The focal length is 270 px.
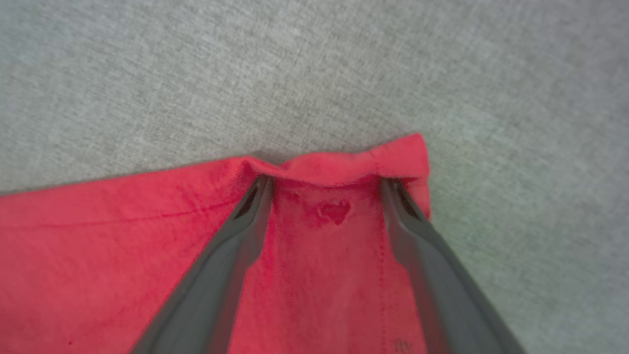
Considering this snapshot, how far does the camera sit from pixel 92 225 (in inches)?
3.96

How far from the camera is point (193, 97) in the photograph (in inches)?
3.52

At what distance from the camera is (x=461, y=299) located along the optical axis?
6.2 centimetres

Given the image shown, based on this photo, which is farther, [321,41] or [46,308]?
[46,308]

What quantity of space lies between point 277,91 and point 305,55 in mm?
15

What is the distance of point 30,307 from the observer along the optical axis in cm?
10.9

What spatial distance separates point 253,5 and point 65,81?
68 mm

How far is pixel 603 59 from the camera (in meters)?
0.086

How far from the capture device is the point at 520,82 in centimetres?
8.8

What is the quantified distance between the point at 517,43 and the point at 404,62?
39mm

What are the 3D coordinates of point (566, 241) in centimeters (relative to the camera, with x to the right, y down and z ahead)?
(9.7, 2.5, 9.9)

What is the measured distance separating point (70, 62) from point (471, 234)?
151mm

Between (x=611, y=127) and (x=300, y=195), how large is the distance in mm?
116

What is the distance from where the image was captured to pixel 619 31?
85mm

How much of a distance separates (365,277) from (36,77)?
0.445 feet

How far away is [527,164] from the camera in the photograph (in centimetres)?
9.3

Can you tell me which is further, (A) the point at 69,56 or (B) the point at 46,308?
(B) the point at 46,308

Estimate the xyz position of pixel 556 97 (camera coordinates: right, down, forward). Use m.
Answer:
(0.084, -0.028, 0.089)

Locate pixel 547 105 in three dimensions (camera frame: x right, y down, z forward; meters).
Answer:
(0.081, -0.025, 0.089)

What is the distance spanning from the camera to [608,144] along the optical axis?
0.092 meters
